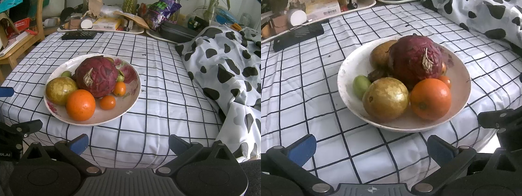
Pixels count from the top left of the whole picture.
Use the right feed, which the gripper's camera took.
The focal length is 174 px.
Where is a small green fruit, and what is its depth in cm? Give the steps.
Position in the image: (361, 84)
Edges: (355, 94), (365, 76)
Size in the image = sqrt((365 - 355)^2 + (94 - 76)^2) = 21 px
Real size ≈ 3.0 cm
Depth = focal length * real size / size in the image = 174 * 3.0 / 21 = 24.9 cm
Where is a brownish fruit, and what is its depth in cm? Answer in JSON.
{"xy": [381, 54], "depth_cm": 26.8}
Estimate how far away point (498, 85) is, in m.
0.254
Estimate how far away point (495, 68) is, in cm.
28.4
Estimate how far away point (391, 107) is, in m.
0.188
